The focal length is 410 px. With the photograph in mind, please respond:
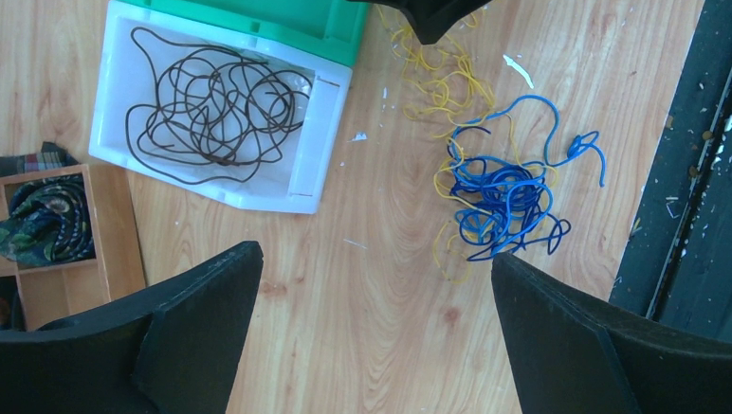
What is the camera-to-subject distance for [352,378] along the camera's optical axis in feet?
1.267

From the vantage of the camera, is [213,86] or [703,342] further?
[213,86]

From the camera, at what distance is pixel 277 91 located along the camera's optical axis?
1.158 feet

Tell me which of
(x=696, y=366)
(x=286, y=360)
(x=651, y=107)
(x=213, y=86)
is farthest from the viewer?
(x=286, y=360)

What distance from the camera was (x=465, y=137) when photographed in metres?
0.329

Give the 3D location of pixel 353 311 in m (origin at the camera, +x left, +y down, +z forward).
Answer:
(0.012, 0.095, 0.376)

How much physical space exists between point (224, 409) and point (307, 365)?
0.960ft

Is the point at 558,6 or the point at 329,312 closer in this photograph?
the point at 558,6

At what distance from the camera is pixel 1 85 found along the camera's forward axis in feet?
1.456

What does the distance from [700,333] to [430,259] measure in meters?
0.213

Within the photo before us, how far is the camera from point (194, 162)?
13.97 inches

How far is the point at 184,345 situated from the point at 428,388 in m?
0.320

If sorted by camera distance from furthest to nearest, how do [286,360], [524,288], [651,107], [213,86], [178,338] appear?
[286,360] → [213,86] → [651,107] → [524,288] → [178,338]

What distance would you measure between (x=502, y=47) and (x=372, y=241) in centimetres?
19.0

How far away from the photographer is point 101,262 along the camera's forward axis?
1.228 feet

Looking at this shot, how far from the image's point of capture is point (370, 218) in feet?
1.179

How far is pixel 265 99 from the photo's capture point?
0.362m

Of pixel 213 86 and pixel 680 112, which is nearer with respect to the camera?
pixel 680 112

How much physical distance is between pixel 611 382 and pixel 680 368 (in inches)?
0.72

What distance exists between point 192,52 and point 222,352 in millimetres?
308

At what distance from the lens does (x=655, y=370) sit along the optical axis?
0.060 metres

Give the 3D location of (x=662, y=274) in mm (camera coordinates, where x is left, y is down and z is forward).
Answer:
(-233, 53, 313)

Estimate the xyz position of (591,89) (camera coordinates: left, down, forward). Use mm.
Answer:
(-169, -88, 300)
